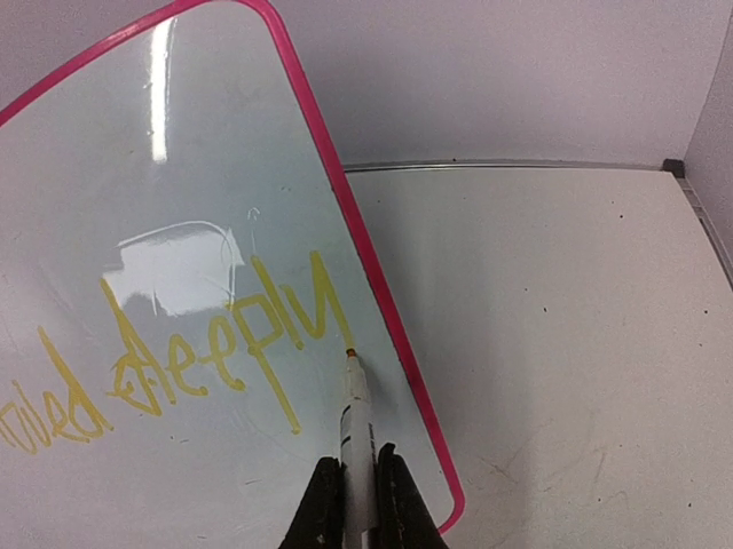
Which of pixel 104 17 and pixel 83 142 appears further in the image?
pixel 104 17

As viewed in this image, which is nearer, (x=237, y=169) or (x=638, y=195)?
(x=237, y=169)

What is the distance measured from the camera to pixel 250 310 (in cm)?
13.9

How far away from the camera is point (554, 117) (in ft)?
1.21

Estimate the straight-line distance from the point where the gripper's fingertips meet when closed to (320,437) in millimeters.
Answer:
67

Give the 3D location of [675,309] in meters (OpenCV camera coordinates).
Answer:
(0.269, 0.029, 0.261)

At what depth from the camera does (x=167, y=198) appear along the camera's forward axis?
126mm

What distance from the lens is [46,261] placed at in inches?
4.83

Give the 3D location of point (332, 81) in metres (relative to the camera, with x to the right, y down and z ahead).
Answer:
(-0.027, -0.203, 0.379)

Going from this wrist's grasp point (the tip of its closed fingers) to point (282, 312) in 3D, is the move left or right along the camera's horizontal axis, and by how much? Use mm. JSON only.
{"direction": "left", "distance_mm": 30}

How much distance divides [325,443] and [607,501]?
0.20 m

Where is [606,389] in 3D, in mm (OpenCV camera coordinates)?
(179, 83, 240)

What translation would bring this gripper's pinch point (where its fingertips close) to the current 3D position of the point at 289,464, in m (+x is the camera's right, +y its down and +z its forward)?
(-0.033, 0.032, 0.063)

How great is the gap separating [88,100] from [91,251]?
5.7 cm

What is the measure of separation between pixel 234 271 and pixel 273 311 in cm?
2.0

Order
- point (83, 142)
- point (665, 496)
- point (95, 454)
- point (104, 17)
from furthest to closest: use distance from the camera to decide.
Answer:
point (104, 17), point (665, 496), point (95, 454), point (83, 142)

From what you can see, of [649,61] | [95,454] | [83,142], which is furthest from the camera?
[649,61]

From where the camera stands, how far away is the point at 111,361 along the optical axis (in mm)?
136

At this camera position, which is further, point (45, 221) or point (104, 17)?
point (104, 17)

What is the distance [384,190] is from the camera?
40.4 cm

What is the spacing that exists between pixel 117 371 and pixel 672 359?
0.36 metres

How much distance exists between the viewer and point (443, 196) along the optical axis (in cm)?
38.5

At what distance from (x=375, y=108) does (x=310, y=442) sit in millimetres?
352

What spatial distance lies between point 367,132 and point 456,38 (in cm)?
14.7

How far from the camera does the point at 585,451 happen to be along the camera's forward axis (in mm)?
218

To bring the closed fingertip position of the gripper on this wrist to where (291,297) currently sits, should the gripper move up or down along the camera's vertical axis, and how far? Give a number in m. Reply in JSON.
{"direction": "up", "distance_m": 0.043}

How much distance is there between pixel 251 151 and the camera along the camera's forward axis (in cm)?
12.6
